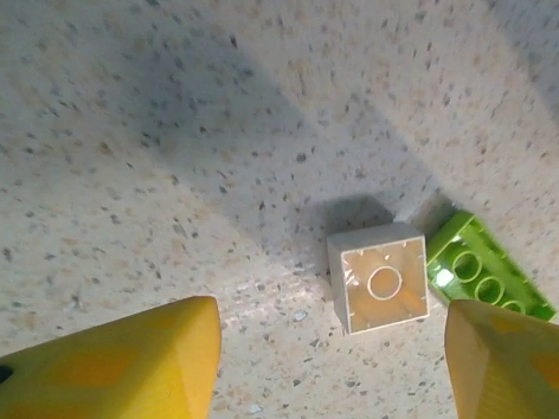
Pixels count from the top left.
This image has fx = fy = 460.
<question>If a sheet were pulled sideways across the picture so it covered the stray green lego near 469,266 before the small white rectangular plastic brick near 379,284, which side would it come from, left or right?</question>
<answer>right</answer>
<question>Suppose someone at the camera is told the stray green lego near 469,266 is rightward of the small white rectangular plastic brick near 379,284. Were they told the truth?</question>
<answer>yes</answer>
